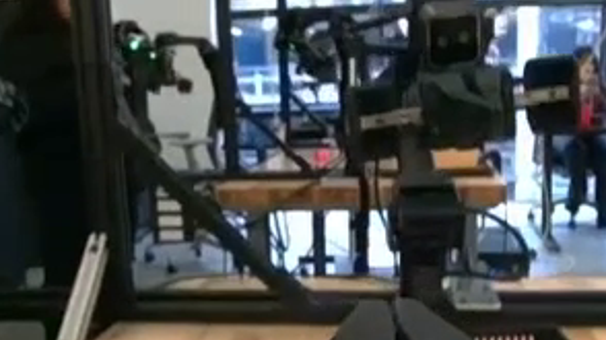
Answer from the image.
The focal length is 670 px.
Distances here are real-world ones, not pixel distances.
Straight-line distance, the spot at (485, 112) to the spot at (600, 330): 34.9 cm.
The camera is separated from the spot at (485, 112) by 48.3 cm.
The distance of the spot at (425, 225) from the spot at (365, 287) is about 15.5 cm.
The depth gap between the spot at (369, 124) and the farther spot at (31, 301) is 30.2 cm.
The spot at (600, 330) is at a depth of 68.8 cm.
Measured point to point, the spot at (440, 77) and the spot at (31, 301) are 59.0 cm apart.
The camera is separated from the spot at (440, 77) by 51.9 cm.
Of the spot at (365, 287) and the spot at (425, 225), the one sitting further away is the spot at (365, 287).
